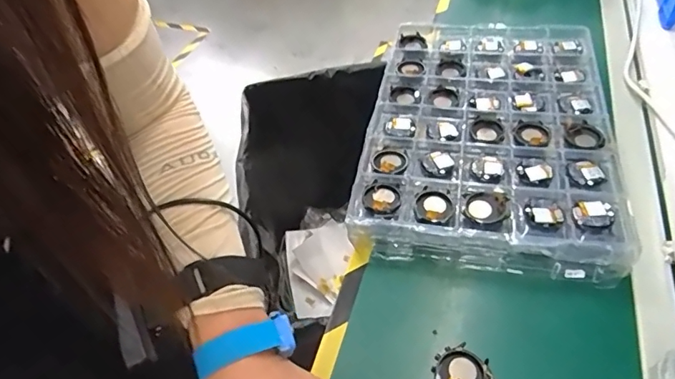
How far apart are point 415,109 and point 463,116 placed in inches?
2.60

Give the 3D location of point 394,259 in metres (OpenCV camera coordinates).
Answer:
(0.065, 0.078, 0.527)

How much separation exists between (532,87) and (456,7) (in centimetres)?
48.6

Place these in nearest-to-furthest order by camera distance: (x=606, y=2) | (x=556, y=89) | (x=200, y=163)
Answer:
(x=200, y=163) < (x=556, y=89) < (x=606, y=2)

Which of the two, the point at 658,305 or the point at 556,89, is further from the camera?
the point at 556,89

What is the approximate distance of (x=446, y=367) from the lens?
428 millimetres

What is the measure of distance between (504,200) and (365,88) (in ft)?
2.670

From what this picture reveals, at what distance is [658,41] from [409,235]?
1.968 feet

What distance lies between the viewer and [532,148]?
1.919ft

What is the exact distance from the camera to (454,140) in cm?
61.1

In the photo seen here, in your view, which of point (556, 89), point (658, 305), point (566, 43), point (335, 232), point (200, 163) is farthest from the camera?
point (335, 232)

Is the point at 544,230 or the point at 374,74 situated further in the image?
the point at 374,74

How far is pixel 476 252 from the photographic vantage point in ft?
1.656

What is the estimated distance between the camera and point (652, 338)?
0.478m

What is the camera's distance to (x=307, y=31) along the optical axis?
2.403 metres

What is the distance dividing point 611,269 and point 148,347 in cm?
43.2

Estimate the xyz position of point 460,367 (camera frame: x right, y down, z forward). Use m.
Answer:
(0.114, 0.164, 0.429)

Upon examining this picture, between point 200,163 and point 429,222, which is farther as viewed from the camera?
point 429,222

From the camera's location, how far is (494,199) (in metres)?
0.528

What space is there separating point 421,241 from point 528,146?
7.73 inches

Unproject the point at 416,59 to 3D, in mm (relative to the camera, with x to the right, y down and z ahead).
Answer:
(126, -203, 753)

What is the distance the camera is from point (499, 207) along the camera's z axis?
0.523 m

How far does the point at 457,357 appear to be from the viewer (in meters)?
0.434
